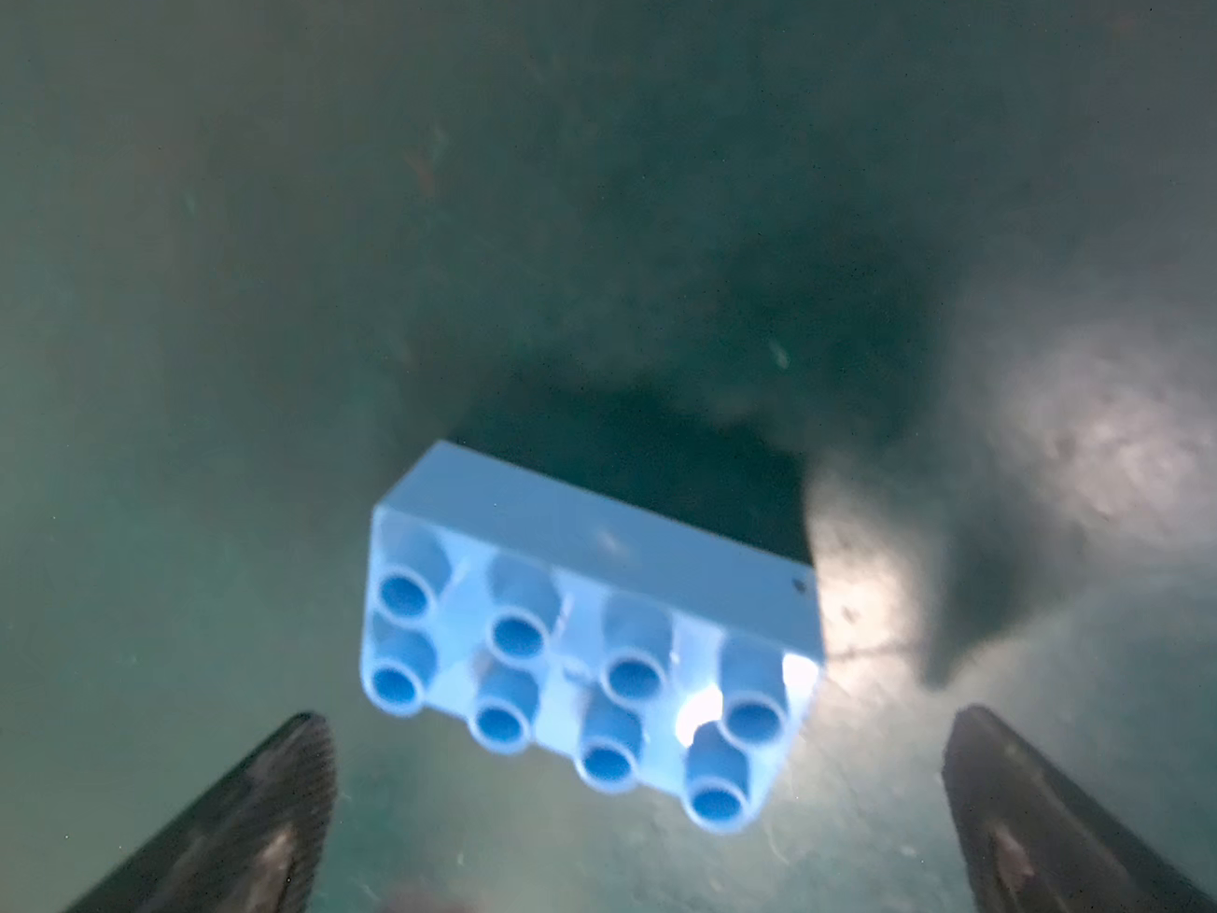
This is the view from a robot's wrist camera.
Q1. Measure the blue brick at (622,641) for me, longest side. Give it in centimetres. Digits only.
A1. 6.0

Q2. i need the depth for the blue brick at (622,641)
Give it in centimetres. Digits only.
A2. 8.1

